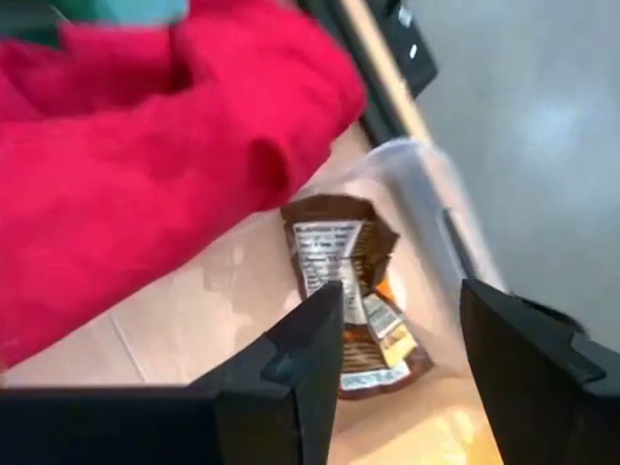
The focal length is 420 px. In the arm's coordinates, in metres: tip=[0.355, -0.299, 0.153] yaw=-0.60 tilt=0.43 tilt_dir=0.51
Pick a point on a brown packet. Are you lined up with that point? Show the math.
Brown packet: at (342, 239)
Going straight down, the gripper lands at: (328, 271)
Gap right in the picture ≈ 0.008 m
Gap up in the picture ≈ 0.017 m
Picture right, in the arm's axes = (cos(yaw), sin(yaw)) = (cos(-0.60), sin(-0.60)) = (0.825, -0.565)
Picture up, in the arm's axes = (-sin(yaw), cos(yaw)) = (0.565, 0.825)
Move = gap right × picture right + gap up × picture up = 0.008 × (0.825, -0.565) + 0.017 × (0.565, 0.825) = (0.016, 0.010) m
Target = tip + move = (0.355, -0.299) + (0.016, 0.010) = (0.371, -0.289) m
Length of the move = √(0.016² + 0.010²) = 0.019 m
Lined up (within 0.02 m)? 0.019 < 0.02, so yes
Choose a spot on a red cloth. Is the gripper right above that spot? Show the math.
Red cloth: at (136, 136)
Going straight down, the gripper lands at: (328, 271)
Gap right in the picture ≈ -0.082 m
Gap up in the picture ≈ 0.055 m
Picture right, in the arm's axes = (cos(yaw), sin(yaw)) = (cos(-0.60), sin(-0.60)) = (0.825, -0.565)
Picture up, in the arm's axes = (-sin(yaw), cos(yaw)) = (0.565, 0.825)
Move = gap right × picture right + gap up × picture up = -0.082 × (0.825, -0.565) + 0.055 × (0.565, 0.825) = (-0.037, 0.092) m
Target = tip + move = (0.355, -0.299) + (-0.037, 0.092) = (0.318, -0.207) m
Length of the move = √((-0.037)² + 0.092²) = 0.099 m
Lined up (within 0.02 m)? 0.099 ≥ 0.02, so no
